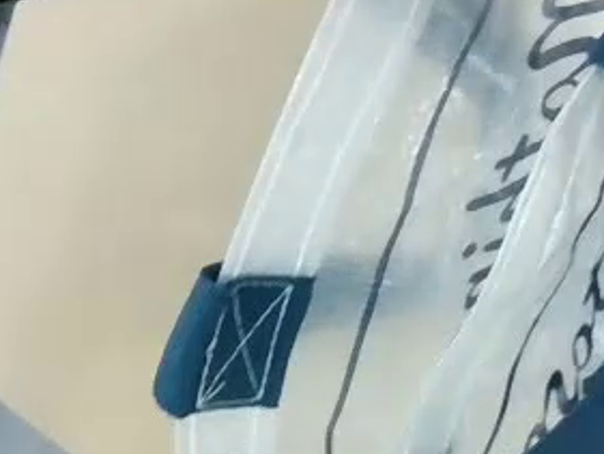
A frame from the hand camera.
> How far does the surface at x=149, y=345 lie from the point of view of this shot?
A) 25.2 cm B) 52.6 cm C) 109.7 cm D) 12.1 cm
B)
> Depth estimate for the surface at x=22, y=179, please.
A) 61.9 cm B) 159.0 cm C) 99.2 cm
A)
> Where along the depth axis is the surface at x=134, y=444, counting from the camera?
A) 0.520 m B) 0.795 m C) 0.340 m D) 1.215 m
A)
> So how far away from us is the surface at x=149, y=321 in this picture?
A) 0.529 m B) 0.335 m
A)
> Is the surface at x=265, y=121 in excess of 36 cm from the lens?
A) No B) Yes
B)
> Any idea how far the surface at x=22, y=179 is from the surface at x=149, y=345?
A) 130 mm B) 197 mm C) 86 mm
B)
